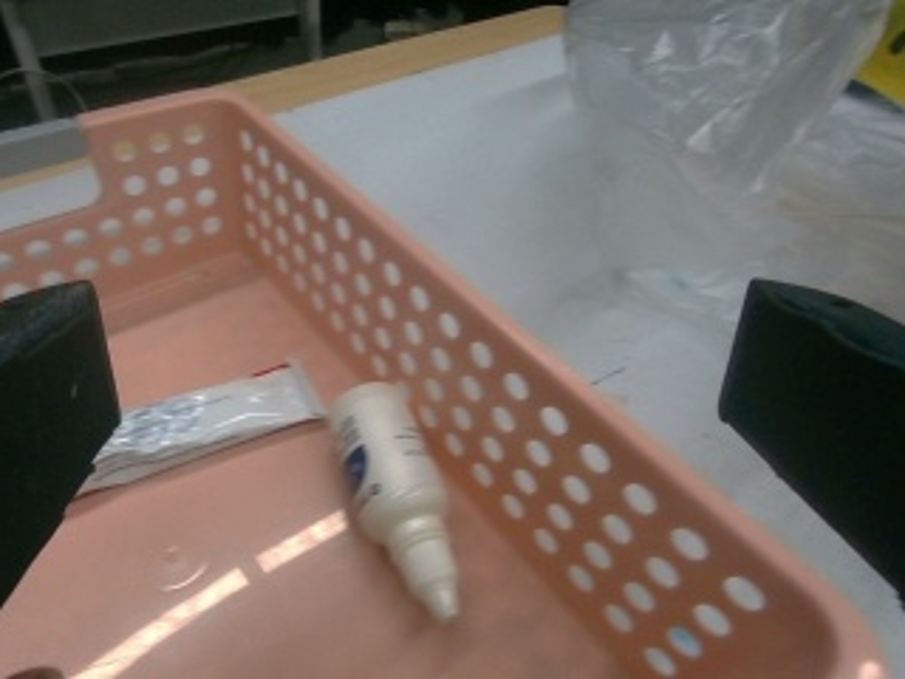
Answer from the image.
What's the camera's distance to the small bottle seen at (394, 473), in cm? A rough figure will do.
The camera is 20 centimetres from the small bottle seen at (394, 473).
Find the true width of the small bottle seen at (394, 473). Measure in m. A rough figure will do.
Somewhere near 0.03 metres.
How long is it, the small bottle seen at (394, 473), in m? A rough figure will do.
I'd guess 0.08 metres.
